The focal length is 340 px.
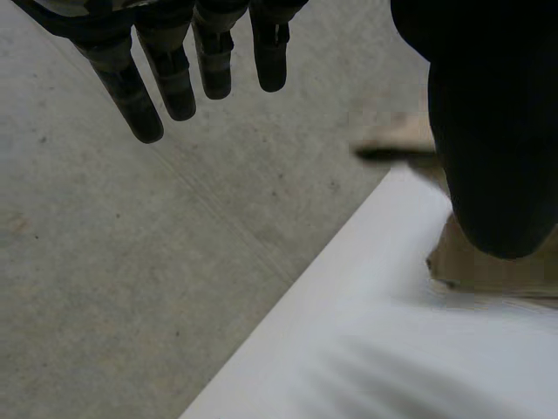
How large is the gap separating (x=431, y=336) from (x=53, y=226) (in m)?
0.566

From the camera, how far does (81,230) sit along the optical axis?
56.3 centimetres

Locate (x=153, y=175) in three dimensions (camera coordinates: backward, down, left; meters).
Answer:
(-0.612, -0.065, 0.227)

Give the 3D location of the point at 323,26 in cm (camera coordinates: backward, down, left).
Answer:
(-77.7, -42.5, -10.1)

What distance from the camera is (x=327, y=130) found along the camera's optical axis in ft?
2.448

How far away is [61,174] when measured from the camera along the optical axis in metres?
0.564

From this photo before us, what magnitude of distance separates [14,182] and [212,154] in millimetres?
321

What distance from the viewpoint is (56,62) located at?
0.582m

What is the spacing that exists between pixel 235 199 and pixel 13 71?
1.386ft

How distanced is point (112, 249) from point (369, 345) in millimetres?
445

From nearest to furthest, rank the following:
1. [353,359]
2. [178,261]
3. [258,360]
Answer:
[353,359] < [258,360] < [178,261]

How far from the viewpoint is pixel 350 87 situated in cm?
78.0

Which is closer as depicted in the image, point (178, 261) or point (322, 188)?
point (178, 261)

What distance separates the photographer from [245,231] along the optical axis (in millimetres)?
656

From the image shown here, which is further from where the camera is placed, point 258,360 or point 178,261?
point 178,261

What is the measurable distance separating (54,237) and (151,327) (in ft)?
0.706

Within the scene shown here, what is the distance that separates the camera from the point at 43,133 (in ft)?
1.843

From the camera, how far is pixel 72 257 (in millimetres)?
554

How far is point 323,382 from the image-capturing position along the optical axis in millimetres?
354

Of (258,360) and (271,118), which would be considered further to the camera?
(271,118)

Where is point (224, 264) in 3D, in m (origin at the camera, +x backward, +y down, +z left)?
(-0.636, 0.096, 0.103)

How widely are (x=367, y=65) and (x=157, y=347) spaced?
748mm

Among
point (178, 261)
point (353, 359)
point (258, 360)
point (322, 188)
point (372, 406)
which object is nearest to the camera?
point (372, 406)
